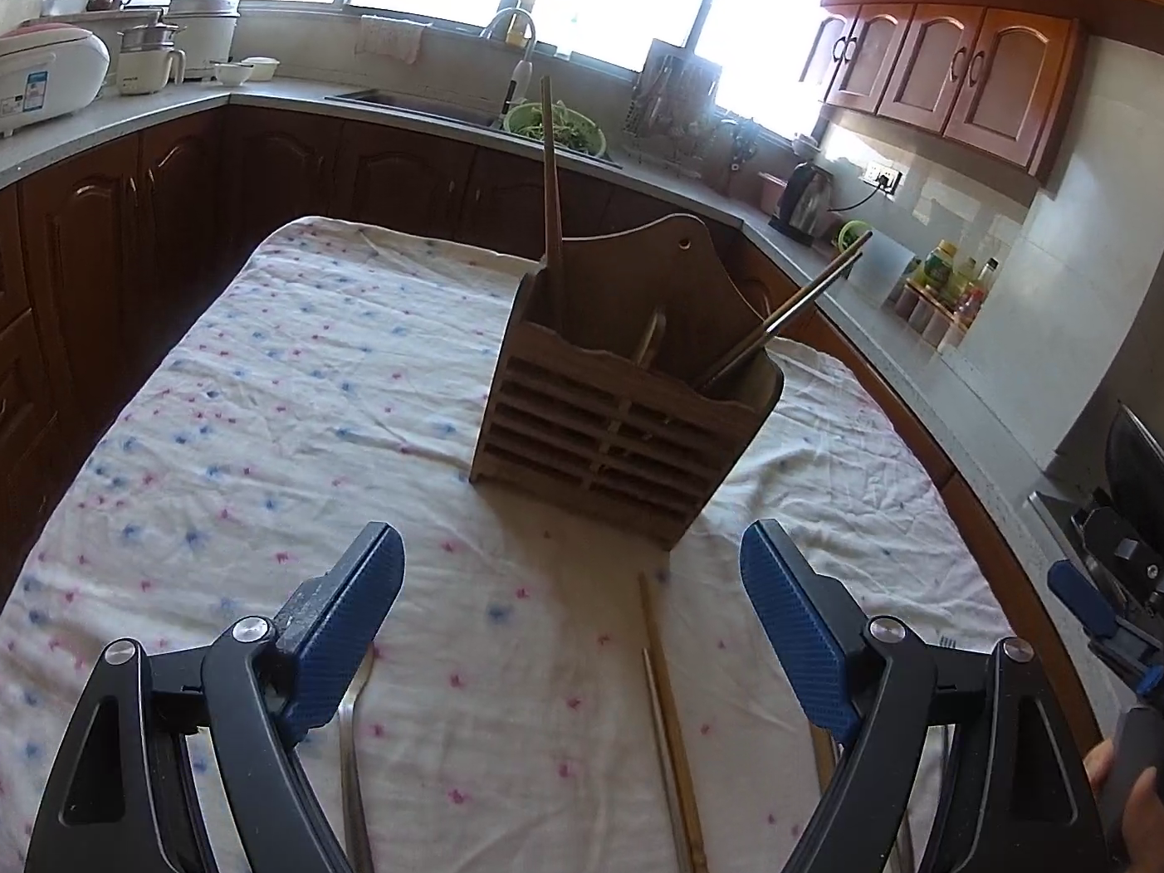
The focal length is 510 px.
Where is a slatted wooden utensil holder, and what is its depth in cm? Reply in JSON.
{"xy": [624, 418], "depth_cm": 27.5}
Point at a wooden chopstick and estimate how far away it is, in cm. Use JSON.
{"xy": [550, 192], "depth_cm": 27.4}
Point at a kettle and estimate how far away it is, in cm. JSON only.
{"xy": [807, 202], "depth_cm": 129.6}
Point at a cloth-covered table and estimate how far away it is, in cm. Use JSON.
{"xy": [260, 426], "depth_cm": 28.7}
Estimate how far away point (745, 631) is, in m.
0.282
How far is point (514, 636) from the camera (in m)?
0.239
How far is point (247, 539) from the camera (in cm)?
22.3
